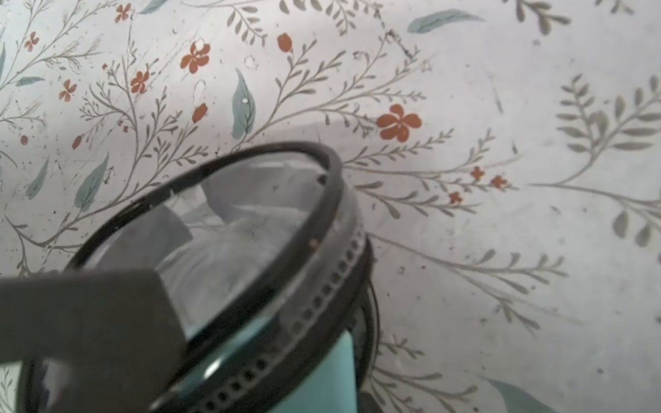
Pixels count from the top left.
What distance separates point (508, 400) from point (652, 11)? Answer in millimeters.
About 117 mm apart.

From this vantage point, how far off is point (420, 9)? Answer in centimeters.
Roughly 14.8 cm from the viewpoint.

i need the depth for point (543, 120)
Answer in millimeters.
Estimated at 129 mm.

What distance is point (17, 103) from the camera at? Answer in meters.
It's about 0.207 m away.

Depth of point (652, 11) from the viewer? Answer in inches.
Maybe 5.1 in.

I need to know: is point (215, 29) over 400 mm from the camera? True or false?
False.

